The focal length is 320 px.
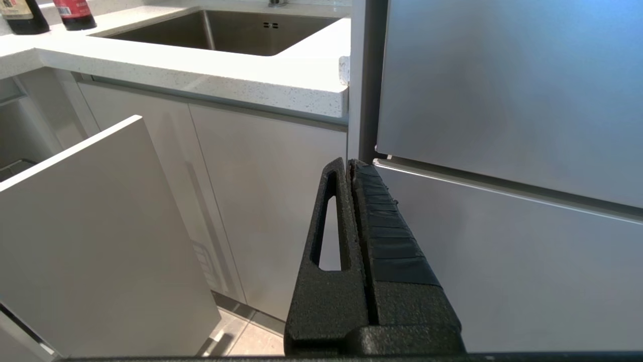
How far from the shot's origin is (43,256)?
469mm

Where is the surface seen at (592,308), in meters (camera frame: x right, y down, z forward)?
(0.324, 0.151, 0.385)

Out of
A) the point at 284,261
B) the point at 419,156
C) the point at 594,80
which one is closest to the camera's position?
the point at 594,80

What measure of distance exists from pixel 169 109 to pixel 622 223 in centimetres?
69.5

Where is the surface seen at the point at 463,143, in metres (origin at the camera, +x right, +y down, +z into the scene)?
(0.156, -0.044, 0.358)

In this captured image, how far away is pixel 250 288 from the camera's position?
0.909m

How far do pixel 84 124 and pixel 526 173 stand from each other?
909mm

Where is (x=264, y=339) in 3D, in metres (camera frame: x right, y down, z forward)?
(-0.181, 0.482, 0.994)

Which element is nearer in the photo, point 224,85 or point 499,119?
point 499,119

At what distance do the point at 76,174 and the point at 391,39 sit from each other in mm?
492

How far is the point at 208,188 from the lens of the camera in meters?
0.716

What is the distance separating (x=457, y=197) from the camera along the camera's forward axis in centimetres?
38.3

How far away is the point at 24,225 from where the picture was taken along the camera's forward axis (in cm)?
44.0

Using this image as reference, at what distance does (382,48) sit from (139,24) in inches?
27.67

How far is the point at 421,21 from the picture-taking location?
31.4 centimetres

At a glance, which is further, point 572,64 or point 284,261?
point 284,261

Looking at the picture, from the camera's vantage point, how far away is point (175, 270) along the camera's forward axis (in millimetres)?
728

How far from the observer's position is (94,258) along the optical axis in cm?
54.4

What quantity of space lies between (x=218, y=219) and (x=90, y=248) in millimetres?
276

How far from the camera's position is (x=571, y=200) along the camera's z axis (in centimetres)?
34.4

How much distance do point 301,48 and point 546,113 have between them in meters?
0.438

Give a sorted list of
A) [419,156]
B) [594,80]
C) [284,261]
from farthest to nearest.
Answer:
[284,261] → [419,156] → [594,80]

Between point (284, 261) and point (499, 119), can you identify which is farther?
point (284, 261)
